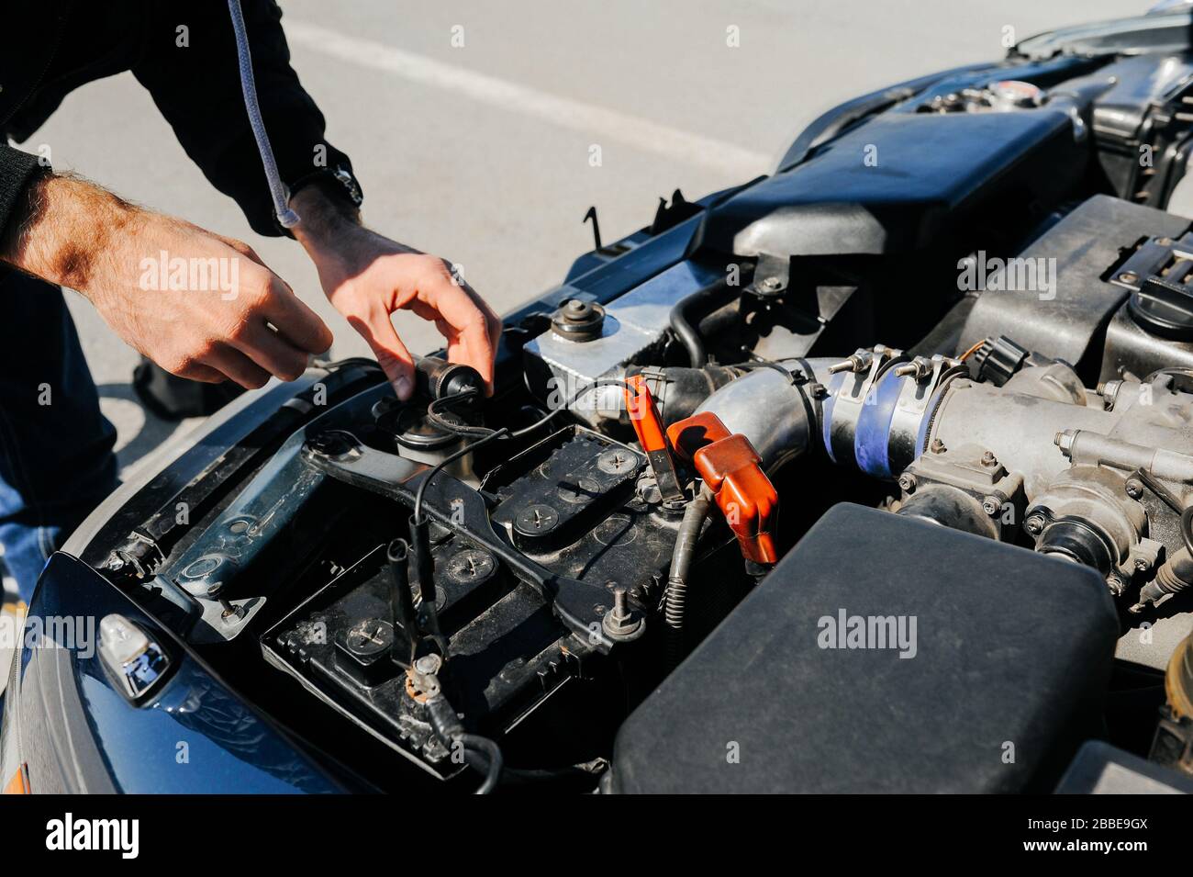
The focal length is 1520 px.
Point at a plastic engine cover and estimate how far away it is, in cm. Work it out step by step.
Position in the image: (884, 672)
Endpoints: (623, 725), (1117, 625)
Apparent size = √((1117 − 623)² + (725 − 625)²) = 504 px
Actual size ≈ 29.1 cm
Depth = focal length × actual size / apparent size = 1520 × 29.1 / 504 = 87.8 cm
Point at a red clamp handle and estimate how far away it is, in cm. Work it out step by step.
Position in the image: (732, 481)
Endpoints: (695, 415), (778, 558)
Apparent size = √((778 − 695)² + (558 − 415)²) = 165 px
Actual size ≈ 11.2 cm
Depth = focal length × actual size / apparent size = 1520 × 11.2 / 165 = 103.2 cm
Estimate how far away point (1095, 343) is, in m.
1.24
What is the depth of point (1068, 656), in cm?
87.4
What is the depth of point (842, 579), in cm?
93.2
